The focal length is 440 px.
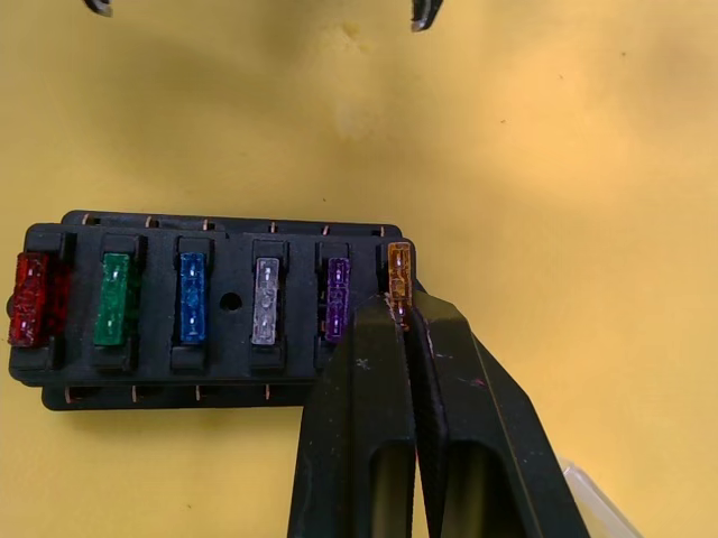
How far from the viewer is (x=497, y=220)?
147 mm

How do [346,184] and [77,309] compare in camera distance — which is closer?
[77,309]

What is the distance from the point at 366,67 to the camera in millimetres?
149

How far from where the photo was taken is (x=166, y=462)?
114 mm

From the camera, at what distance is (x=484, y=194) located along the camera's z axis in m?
0.148

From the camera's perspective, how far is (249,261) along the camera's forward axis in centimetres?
10.5

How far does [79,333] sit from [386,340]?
70 mm

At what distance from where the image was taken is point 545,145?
155 millimetres

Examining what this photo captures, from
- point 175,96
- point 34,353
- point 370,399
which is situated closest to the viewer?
point 370,399

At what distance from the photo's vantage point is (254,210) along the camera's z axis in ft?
0.442

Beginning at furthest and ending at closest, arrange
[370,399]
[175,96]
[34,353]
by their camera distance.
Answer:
[175,96] > [34,353] > [370,399]

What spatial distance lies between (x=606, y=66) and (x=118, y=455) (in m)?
0.211

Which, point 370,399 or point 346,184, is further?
point 346,184

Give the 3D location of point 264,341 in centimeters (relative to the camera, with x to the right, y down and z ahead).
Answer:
(-2.1, 1.6, 9.8)

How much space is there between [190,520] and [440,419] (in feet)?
0.287

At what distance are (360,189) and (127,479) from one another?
0.347 feet

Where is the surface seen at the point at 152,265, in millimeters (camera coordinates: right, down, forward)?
(-50, -1, 104)

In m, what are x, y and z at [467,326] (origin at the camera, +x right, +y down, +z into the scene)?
(0.020, 0.010, 0.079)

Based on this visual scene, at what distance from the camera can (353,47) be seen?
0.149 metres

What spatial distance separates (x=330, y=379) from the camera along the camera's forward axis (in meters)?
0.069

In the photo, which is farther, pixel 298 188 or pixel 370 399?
pixel 298 188

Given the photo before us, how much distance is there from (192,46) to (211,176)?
4.5cm

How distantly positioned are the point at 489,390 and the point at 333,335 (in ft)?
0.146
